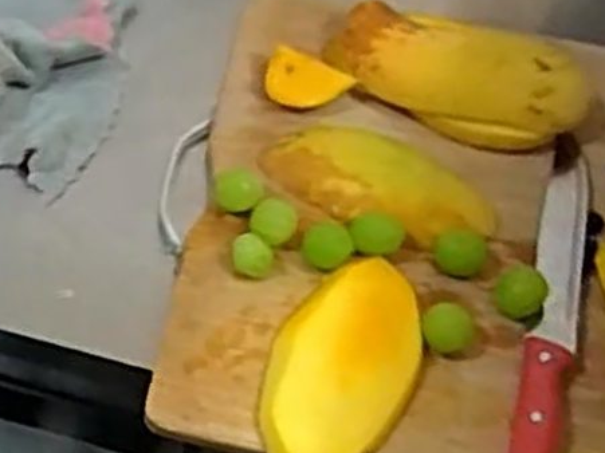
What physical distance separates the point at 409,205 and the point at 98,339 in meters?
0.215

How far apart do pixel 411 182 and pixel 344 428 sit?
0.176 meters

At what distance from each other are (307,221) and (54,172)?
17.3cm

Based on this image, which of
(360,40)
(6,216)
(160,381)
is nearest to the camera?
(160,381)

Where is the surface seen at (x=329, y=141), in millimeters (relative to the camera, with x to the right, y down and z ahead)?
(14, -55, 649)

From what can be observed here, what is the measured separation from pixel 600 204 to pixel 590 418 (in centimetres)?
15.0

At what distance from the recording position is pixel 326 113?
2.209ft

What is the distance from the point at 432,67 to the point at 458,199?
0.094 metres

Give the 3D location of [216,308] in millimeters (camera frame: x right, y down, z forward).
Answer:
(-54, 51, 588)

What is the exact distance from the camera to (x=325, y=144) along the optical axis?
648 mm

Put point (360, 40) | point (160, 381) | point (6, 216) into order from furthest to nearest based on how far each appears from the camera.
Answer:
point (360, 40)
point (6, 216)
point (160, 381)

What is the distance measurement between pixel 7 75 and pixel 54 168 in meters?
0.071

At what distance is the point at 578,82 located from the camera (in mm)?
667

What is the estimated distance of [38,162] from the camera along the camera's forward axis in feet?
2.062

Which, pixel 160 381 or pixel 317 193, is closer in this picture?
pixel 160 381

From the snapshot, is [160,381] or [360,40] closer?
[160,381]

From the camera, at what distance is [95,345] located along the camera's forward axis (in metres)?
0.576

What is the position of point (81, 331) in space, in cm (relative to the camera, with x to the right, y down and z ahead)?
(-13.8, 6.5, 57.8)

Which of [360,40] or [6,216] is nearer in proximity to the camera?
[6,216]

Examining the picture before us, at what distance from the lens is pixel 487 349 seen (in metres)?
0.603

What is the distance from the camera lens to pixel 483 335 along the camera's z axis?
0.608 meters

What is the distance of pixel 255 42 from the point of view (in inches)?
27.20

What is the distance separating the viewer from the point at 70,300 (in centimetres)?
58.8
